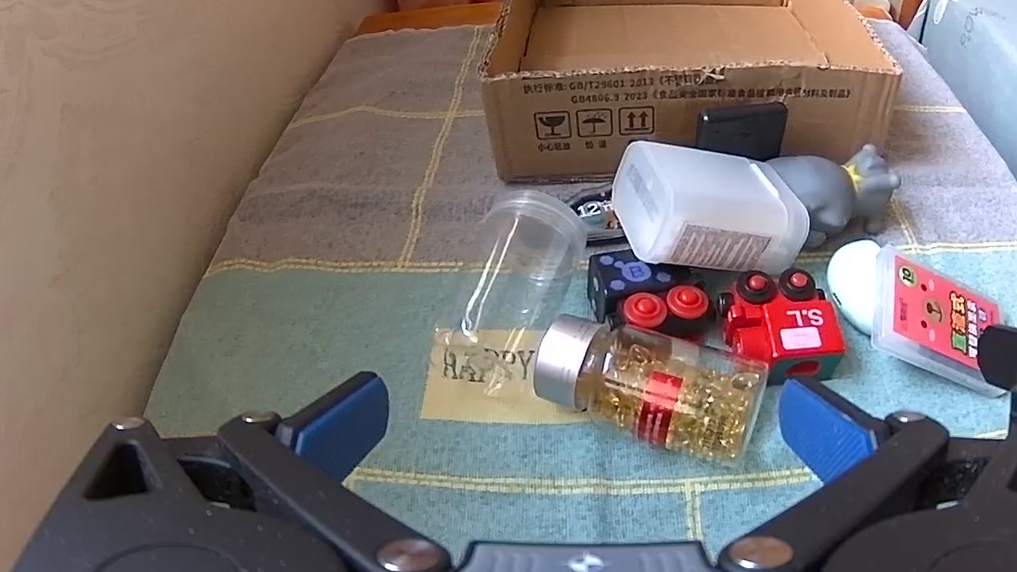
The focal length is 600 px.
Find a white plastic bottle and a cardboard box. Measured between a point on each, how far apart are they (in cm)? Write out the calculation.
White plastic bottle: pixel (687, 206), depth: about 26.3 cm
Cardboard box: pixel (612, 46), depth: about 47.1 cm
Gap across the image: about 14.3 cm
Depth gap = 47.1 - 26.3 = 20.8 cm
Straight-line distance = sqrt(gap across the image^2 + depth gap^2) = sqrt(14.3^2 + 20.8^2) = 25.2 cm
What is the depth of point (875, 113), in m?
0.332
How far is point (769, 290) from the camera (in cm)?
27.3
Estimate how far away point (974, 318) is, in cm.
25.9
